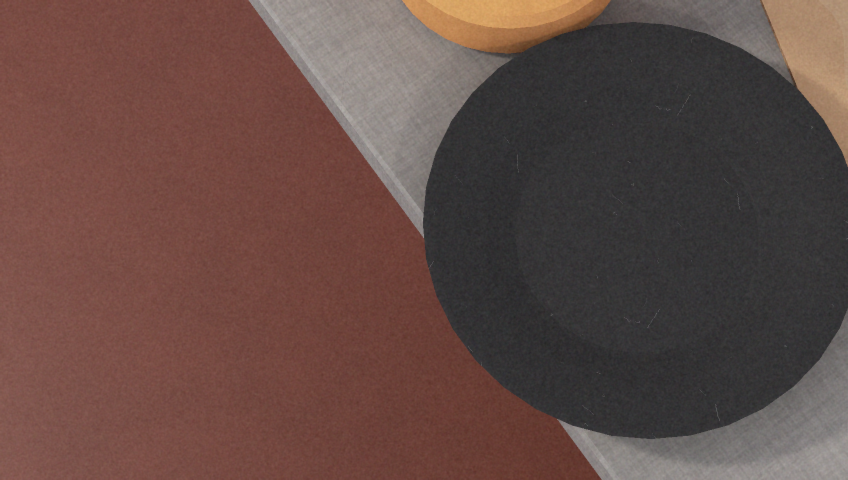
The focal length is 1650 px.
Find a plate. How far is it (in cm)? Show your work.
Position in the image: (640, 230)
Opposite edges: (635, 22), (635, 437)
Size in pixels = 437 - 22 = 415 px
True size: about 18.7 cm
Distance = focal length * true size / size in pixels = 1650 * 18.7 / 415 = 74.3 cm
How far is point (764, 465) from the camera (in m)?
0.700
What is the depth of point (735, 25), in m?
0.761
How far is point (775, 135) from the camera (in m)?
0.730
